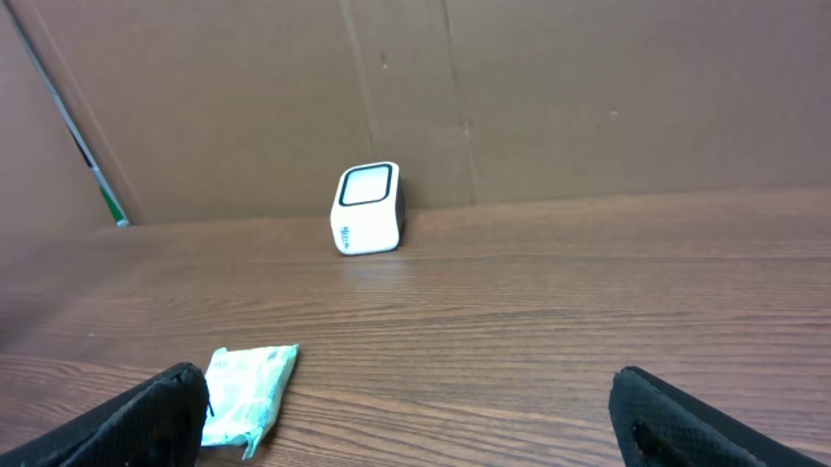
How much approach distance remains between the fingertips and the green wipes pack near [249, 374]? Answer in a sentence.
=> The approach depth from the fingertips to the green wipes pack near [249, 374] is about 0.185 meters.
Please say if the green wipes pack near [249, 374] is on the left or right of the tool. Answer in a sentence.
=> Relative to the end effector, the green wipes pack near [249, 374] falls on the left.
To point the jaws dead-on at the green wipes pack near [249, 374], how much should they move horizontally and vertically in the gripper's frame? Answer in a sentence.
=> In the tool frame, pointing the fingers straight at the green wipes pack near [249, 374] calls for a shift of 0.131 meters to the left and 0.172 meters down.
